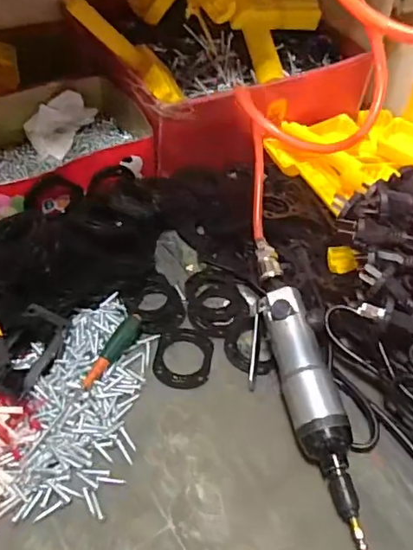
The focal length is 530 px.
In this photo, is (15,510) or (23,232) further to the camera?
(23,232)

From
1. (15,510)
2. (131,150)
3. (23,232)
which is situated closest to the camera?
(15,510)

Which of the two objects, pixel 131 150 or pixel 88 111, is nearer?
pixel 131 150

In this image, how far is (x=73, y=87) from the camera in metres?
0.604

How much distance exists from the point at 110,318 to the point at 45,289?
0.204 ft

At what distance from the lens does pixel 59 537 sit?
365mm

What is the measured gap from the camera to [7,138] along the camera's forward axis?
58.8 centimetres

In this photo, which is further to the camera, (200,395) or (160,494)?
(200,395)

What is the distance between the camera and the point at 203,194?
575 millimetres

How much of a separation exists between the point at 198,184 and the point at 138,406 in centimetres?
25.8

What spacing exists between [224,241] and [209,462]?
232 mm

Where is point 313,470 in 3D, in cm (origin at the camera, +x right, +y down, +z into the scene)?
(8.2, 15.0, 40.3)

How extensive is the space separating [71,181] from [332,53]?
1.266 ft

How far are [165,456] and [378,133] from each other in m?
0.467

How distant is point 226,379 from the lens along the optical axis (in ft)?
1.490

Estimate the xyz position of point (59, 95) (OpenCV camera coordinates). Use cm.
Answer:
(-16.5, -20.1, 59.7)

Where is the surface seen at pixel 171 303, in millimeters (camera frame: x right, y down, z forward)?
(-32, 27, 498)

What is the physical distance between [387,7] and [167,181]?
1.057ft

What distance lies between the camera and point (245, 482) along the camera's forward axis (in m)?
0.399

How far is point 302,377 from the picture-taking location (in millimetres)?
422

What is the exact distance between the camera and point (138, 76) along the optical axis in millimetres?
556

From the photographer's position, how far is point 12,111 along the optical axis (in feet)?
1.890

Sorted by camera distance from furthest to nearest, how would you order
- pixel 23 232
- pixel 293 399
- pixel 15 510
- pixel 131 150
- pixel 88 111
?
pixel 88 111
pixel 131 150
pixel 23 232
pixel 293 399
pixel 15 510
